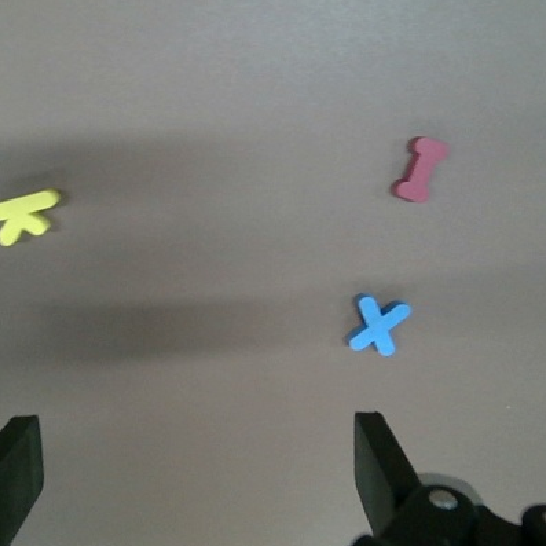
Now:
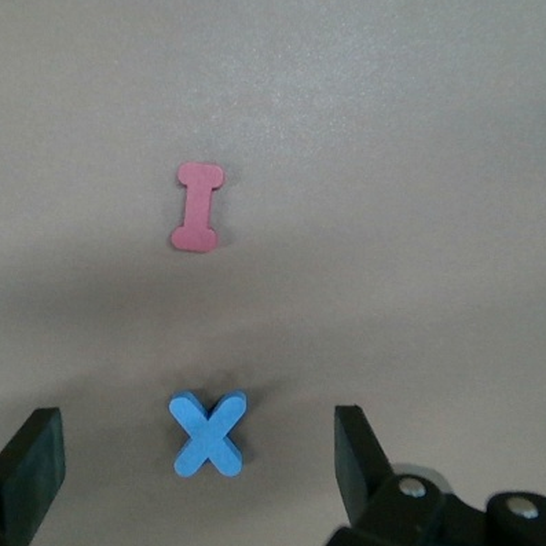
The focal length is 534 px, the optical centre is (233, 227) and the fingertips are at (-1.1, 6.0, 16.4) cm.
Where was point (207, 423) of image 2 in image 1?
[381, 318]
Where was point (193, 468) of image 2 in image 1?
[362, 345]
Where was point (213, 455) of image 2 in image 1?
[378, 340]
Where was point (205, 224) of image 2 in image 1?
[423, 184]
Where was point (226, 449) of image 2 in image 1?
[387, 338]
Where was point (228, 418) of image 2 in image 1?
[395, 318]
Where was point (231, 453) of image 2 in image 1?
[390, 341]
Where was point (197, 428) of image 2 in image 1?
[373, 320]
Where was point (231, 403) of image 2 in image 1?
[400, 308]
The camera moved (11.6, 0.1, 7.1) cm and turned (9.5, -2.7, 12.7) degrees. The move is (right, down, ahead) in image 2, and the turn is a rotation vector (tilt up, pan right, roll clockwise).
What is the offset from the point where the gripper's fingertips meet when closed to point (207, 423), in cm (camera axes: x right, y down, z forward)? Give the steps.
In image 1: (381, 318)
Lens distortion: small
With the camera's turn undone = (381, 318) rotated by (-9.5, 2.7, -12.7) degrees = (442, 374)
Shift in x = 442 − 207 = 235 px
Pixels from centre = 442 − 233 = 209 px
Depth = (focal length × move right − pixels from centre × move ahead) / shift = (534 × 11.6 − 209 × 7.1) / 235 = (6194.4 − 1483.9) / 235 = 4710.5 / 235 = 20.0 cm
Right of the camera = (x − centre x) × depth / focal length = (207 − 233) × 20.0 / 534 = -1.0 cm
Down from the camera = (y − centre y) × depth / focal length = (423 − 227) × 20.0 / 534 = 7.3 cm
From the fingertips = (right, down, depth) − fingertips = (-1.0, 7.3, 20.0) − (-1.1, 6.0, 16.4) = (0.1, 1.3, 3.6) cm
If I closed now, would that point be between the fingertips? no
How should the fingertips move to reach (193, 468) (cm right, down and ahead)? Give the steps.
In image 1: (362, 345)
Lens distortion: small
With the camera's turn undone = (362, 345) rotated by (-9.5, 2.7, -12.7) degrees = (430, 407)
Shift in x = 430 − 193 = 237 px
Pixels from centre = 430 − 233 = 197 px
Depth = (focal length × move right − pixels from centre × move ahead) / shift = (534 × 11.6 − 197 × 7.1) / 237 = (6194.4 − 1398.7) / 237 = 4795.7 / 237 = 20.2 cm
Right of the camera = (x − centre x) × depth / focal length = (193 − 233) × 20.2 / 534 = -1.5 cm
Down from the camera = (y − centre y) × depth / focal length = (468 − 227) × 20.2 / 534 = 9.1 cm
From the fingertips = (right, down, depth) − fingertips = (-1.5, 9.1, 20.2) − (-1.1, 6.0, 16.4) = (-0.4, 3.1, 3.8) cm
If I closed now, would that point be between the fingertips? no
